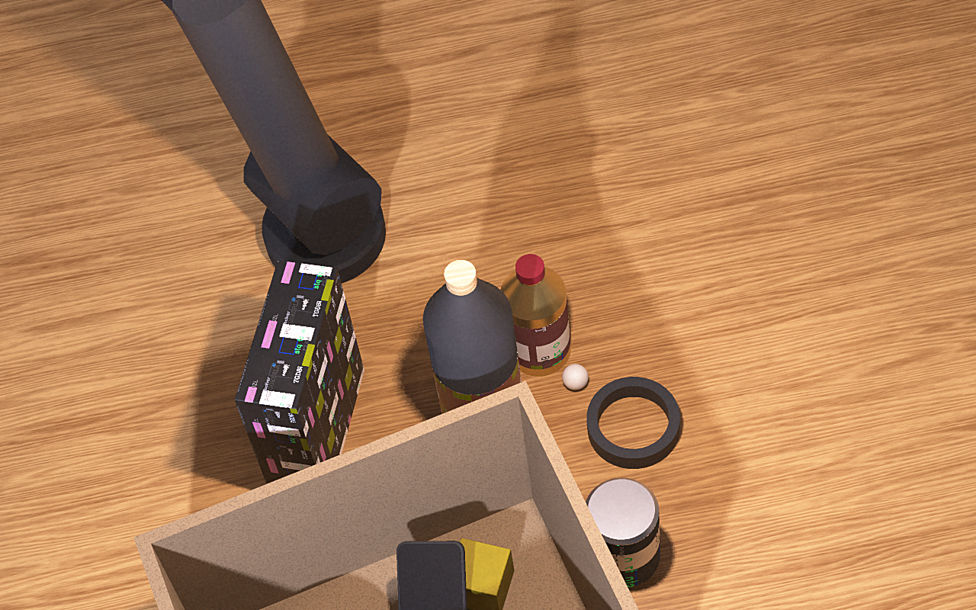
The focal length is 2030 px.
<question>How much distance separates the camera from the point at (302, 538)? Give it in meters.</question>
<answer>2.01 meters.</answer>
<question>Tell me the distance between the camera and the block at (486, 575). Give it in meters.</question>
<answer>2.03 meters.</answer>
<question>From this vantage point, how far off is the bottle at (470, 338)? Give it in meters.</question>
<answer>1.96 meters.</answer>
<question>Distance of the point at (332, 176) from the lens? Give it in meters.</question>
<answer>2.19 meters.</answer>
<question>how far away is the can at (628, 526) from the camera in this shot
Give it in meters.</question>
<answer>1.99 meters.</answer>
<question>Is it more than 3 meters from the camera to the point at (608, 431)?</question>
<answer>Nope.</answer>
